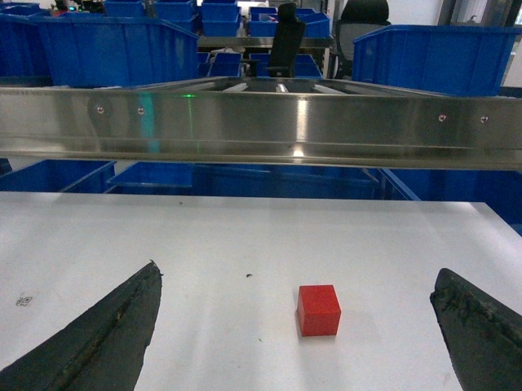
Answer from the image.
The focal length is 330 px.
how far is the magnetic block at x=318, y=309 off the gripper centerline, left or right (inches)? 1.4 in to the right
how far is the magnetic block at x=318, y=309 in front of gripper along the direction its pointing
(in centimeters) About 13.9 cm
